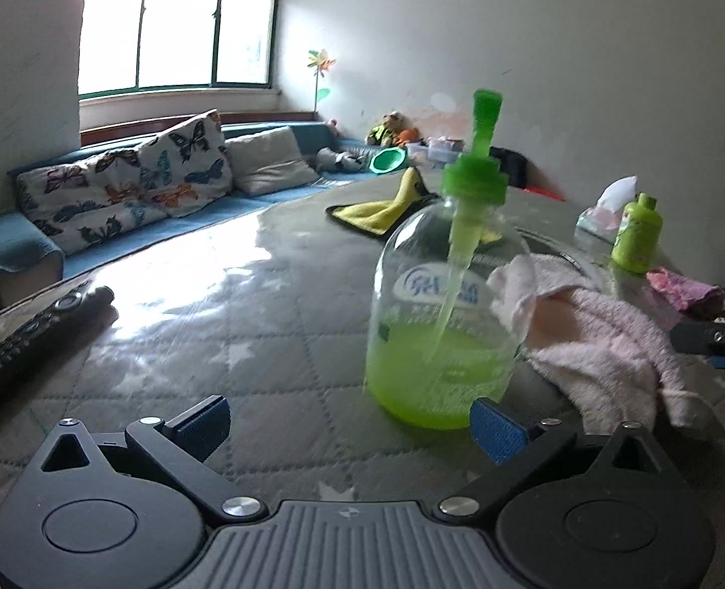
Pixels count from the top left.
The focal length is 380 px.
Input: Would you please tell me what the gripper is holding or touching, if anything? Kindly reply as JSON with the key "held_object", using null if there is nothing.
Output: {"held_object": null}
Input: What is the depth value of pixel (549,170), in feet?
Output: 7 feet or so.
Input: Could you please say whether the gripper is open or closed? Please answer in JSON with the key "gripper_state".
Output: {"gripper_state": "open"}
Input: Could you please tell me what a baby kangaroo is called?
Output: A baby kangaroo is called a joey.
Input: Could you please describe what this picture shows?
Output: A two-fingered gripper faces a clear pump bottle of green liquid on a table with a quilted-looking, star-patterned cover, with cloths, a remote and other items around it and a blue sofa with cushions by a window behind.
